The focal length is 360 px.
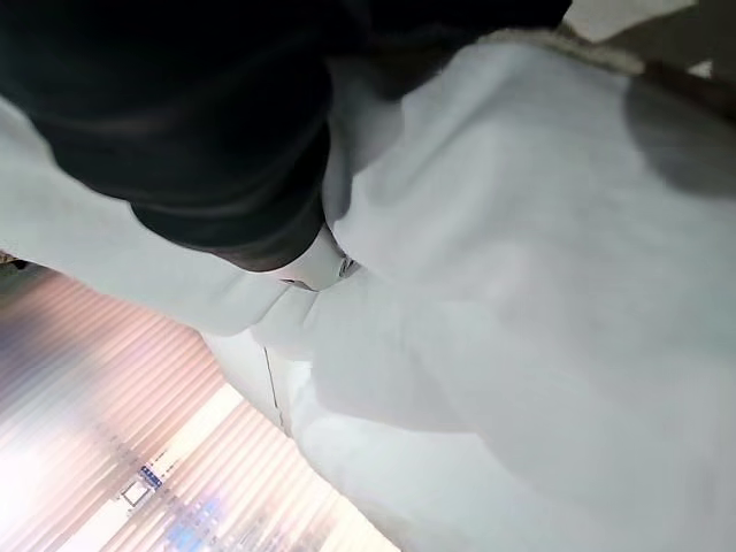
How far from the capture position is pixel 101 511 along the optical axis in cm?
118.7

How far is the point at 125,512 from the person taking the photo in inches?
47.14

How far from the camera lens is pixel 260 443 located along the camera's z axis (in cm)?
135.2

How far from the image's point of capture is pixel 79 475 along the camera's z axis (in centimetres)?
121.9
